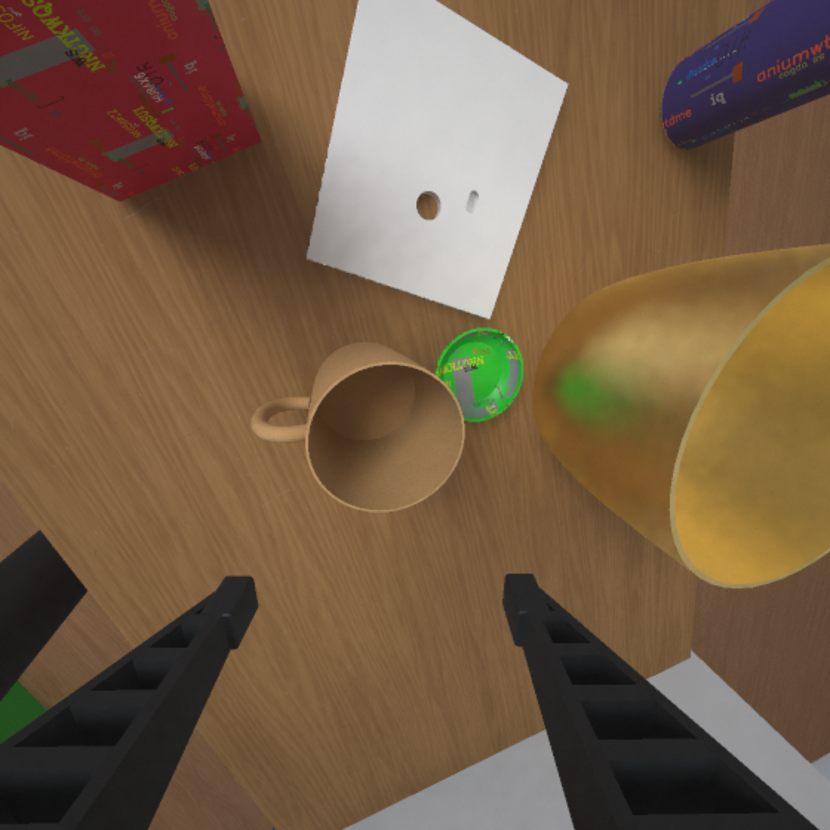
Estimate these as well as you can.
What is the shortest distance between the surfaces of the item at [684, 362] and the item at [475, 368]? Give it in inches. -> 0.8
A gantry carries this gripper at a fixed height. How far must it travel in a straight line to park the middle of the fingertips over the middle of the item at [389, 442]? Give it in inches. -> 0.9
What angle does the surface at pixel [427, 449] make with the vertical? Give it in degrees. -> 1
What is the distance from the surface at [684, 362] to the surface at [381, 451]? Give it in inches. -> 8.4
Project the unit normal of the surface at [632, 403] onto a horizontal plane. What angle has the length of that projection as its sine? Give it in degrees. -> 89
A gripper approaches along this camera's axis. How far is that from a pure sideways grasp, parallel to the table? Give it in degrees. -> 67
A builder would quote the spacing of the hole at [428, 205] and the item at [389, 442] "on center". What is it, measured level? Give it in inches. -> 6.1
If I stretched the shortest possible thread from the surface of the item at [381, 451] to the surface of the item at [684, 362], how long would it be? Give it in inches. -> 4.1
